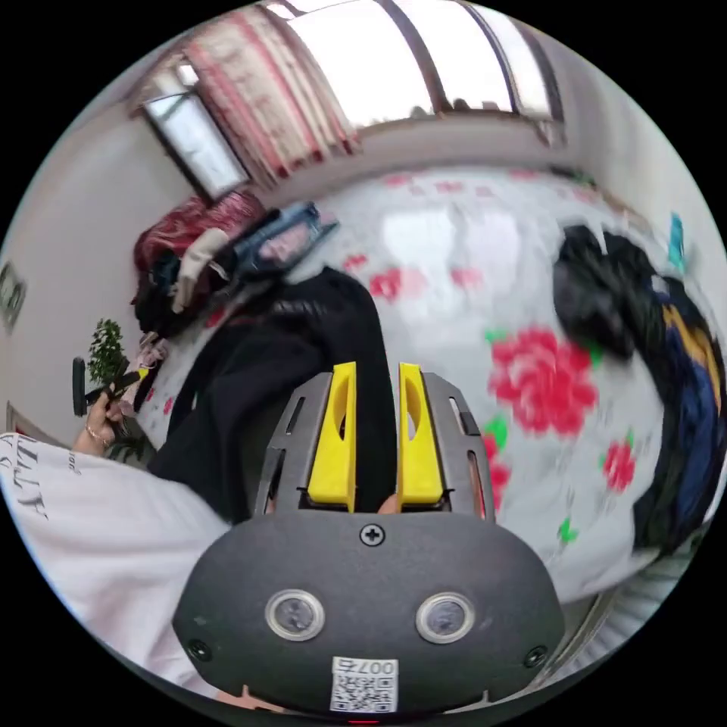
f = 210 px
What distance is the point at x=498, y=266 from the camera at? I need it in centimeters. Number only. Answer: 37.3
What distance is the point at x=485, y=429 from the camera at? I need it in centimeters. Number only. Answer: 23.5
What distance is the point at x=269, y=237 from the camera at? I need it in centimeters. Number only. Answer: 51.4
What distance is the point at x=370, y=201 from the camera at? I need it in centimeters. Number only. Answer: 80.2
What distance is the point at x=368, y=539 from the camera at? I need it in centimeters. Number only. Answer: 4.4
